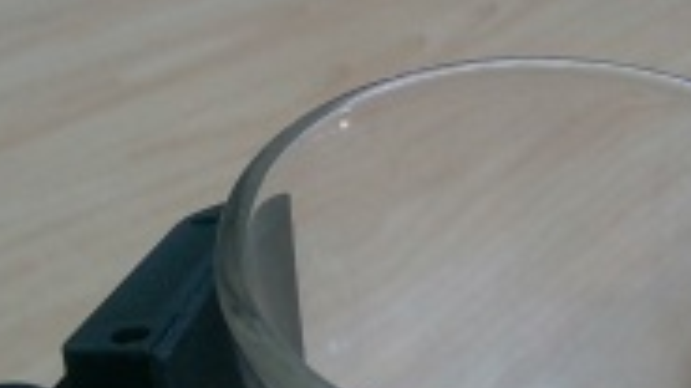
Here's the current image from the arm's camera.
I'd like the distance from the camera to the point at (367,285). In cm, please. 11.3 cm.
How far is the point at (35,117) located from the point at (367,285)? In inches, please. 10.1 in.
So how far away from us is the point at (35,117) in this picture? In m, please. 0.336 m.
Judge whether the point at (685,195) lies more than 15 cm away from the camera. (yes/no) No.
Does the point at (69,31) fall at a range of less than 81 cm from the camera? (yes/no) Yes.
